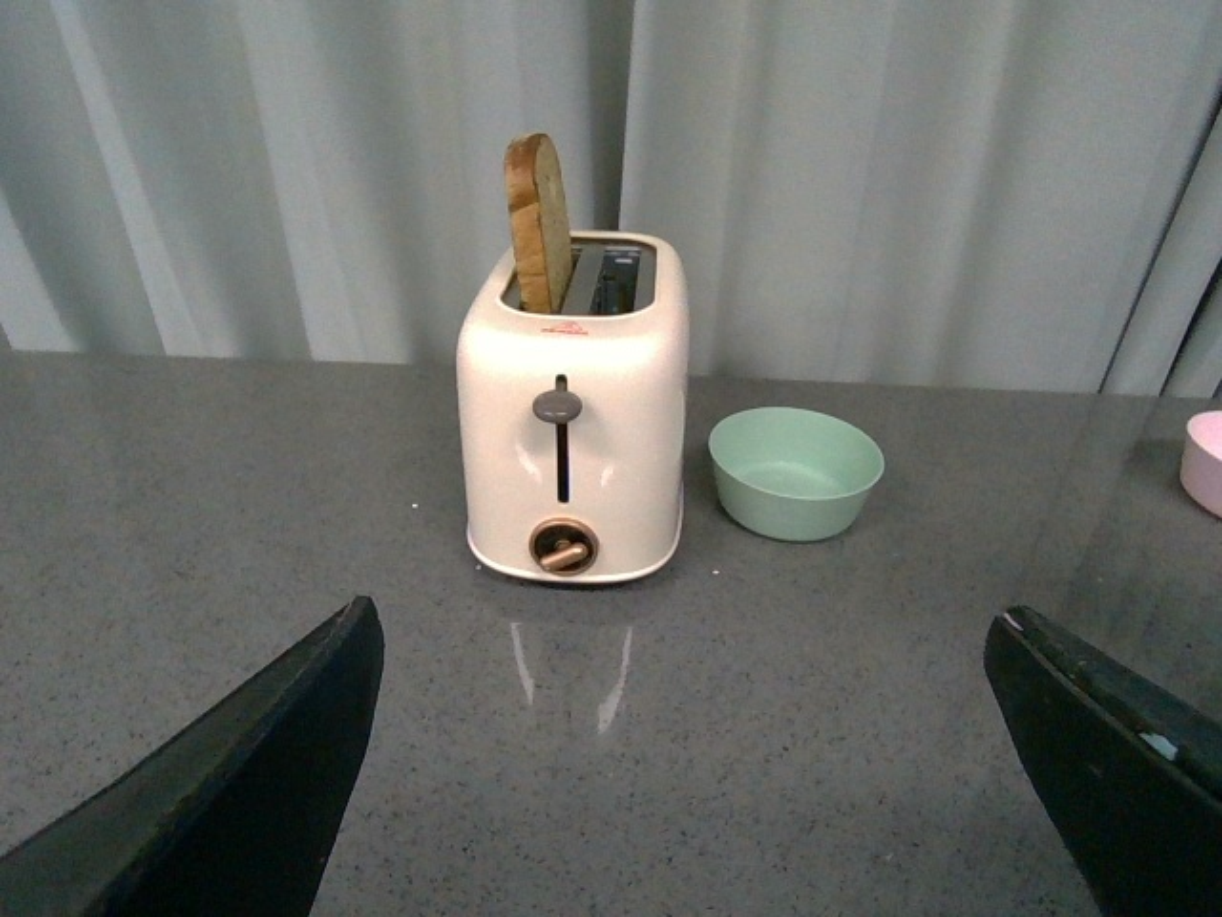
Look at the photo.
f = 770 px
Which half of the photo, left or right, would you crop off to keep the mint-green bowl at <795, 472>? Left.
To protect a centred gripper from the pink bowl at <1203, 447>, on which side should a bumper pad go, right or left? Right.
